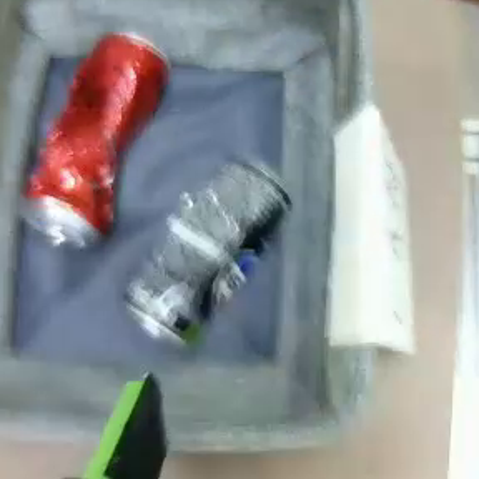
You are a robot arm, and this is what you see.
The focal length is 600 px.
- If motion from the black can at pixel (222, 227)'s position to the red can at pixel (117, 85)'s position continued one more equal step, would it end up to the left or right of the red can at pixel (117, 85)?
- Left.
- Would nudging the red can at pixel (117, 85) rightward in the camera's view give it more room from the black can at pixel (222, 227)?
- No.
